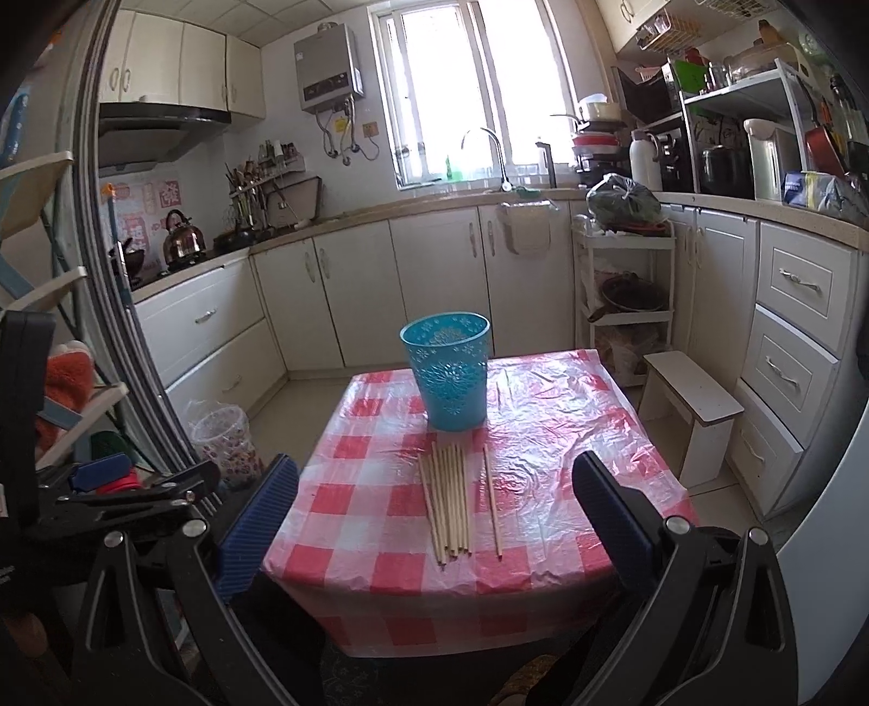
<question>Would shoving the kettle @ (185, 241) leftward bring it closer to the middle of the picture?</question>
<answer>no</answer>
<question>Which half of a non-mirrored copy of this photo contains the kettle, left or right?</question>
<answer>left</answer>
